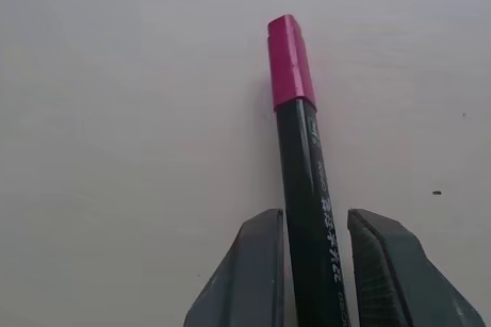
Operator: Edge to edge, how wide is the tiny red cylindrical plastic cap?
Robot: 0.4 inches
